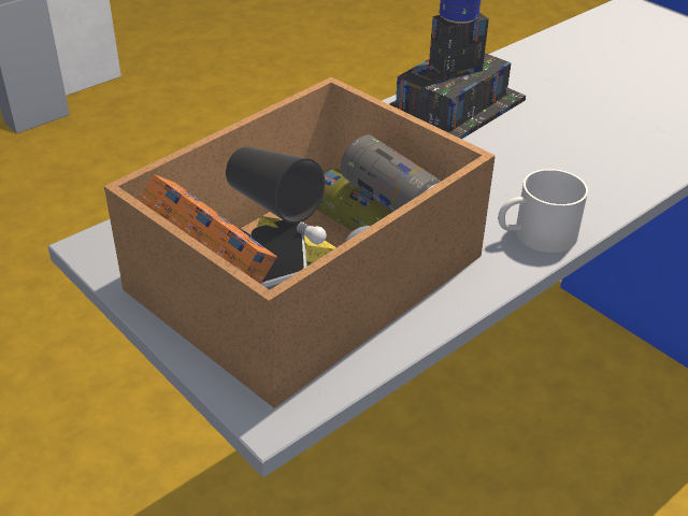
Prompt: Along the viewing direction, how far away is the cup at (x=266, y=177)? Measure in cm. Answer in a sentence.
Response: The camera depth at the cup at (x=266, y=177) is 114 centimetres.

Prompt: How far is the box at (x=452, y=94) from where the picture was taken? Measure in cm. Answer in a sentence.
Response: The distance from the camera to the box at (x=452, y=94) is 151 centimetres.

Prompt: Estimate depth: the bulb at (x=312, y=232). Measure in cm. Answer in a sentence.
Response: The picture puts the bulb at (x=312, y=232) at a depth of 112 centimetres.

